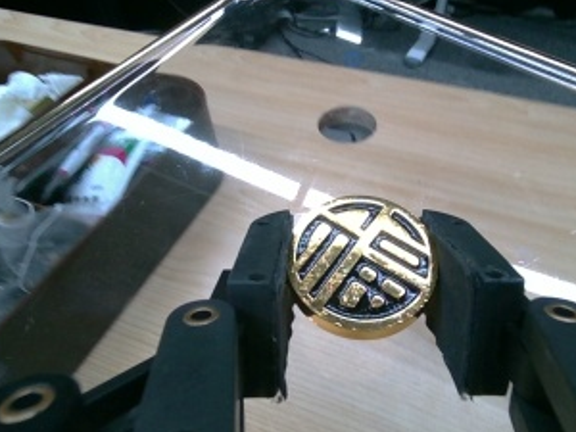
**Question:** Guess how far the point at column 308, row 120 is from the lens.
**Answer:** About 14.3 inches from the camera.

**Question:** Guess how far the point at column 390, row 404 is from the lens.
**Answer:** About 8.2 inches from the camera.

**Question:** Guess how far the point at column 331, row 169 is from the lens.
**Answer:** About 12.7 inches from the camera.

